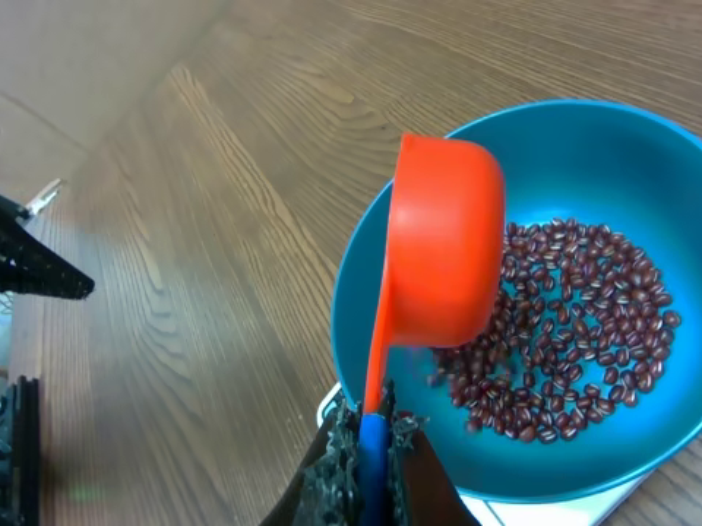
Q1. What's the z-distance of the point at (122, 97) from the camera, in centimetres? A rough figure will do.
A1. 84

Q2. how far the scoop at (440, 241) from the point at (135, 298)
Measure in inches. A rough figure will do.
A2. 20

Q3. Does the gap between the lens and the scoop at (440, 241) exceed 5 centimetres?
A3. Yep

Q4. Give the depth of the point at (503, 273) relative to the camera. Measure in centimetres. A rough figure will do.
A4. 24

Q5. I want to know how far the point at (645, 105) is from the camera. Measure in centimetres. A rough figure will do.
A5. 29

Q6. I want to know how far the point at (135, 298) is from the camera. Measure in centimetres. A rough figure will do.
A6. 55

